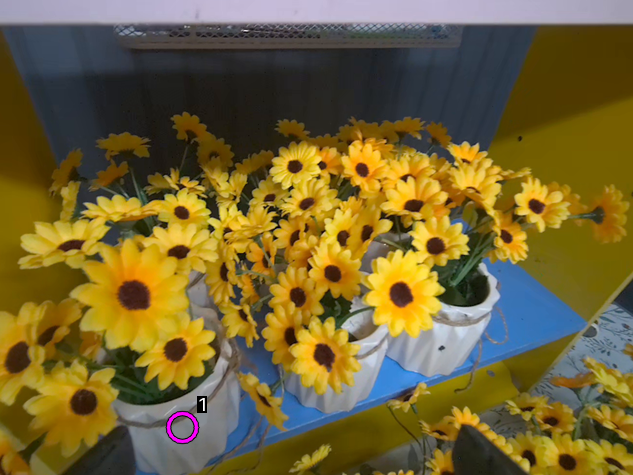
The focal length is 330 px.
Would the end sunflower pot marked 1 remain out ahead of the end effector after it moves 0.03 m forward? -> yes
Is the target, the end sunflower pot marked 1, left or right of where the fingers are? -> With respect to the fingers, the end sunflower pot marked 1 is located on the left.
